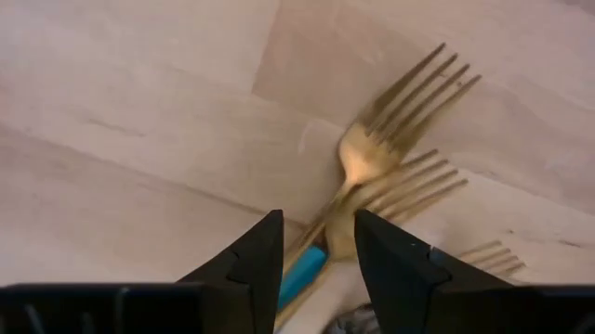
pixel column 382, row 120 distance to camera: 13 cm
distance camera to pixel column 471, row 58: 12 cm
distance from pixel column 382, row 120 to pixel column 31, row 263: 16 cm
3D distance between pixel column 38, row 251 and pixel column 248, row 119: 11 cm
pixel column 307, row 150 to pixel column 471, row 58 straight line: 8 cm
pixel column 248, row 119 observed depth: 12 cm
